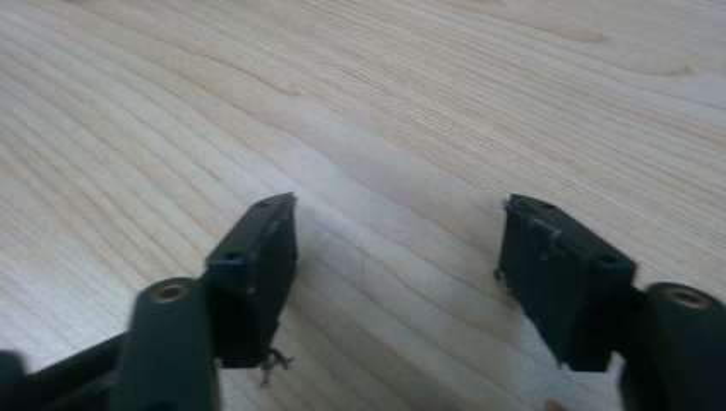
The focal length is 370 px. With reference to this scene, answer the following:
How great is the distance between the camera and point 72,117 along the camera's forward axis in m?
0.134

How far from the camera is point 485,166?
0.406 ft

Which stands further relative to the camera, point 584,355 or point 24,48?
point 24,48

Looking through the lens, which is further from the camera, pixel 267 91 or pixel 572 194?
pixel 267 91

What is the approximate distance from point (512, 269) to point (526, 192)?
36 mm

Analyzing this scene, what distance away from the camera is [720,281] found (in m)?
0.106

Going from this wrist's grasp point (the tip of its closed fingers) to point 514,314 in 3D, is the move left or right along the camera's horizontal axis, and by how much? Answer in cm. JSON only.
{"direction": "right", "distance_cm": 3.3}

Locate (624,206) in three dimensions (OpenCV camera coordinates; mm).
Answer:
(83, 0, 117)

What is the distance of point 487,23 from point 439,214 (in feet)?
0.316

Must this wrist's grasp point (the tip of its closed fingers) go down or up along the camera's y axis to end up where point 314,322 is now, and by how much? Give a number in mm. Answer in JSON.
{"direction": "down", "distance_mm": 25}

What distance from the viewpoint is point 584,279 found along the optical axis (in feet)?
0.211

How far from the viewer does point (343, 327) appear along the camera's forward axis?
0.100 meters

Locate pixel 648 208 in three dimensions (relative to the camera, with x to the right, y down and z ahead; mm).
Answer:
(90, 1, 117)

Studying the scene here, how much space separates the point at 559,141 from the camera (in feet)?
0.423

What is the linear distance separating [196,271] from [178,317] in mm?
52

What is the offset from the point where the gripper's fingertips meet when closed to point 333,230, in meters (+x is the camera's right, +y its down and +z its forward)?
(-0.018, 0.001, 0.001)

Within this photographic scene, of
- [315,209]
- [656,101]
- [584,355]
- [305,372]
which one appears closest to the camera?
[584,355]

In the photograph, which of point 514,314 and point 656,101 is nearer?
point 514,314

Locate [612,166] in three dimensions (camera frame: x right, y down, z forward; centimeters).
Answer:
(8.4, -1.3, 12.4)

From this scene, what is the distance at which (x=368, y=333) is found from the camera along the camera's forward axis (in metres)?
0.099

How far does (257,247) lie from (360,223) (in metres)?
0.049

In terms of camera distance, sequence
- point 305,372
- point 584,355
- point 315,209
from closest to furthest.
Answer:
point 584,355, point 305,372, point 315,209

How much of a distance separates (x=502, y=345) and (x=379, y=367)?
0.033 m

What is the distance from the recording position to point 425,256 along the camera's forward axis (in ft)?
0.358

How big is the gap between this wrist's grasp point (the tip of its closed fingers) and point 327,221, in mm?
20

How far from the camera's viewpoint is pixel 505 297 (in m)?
0.103

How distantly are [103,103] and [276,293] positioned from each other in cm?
11.3
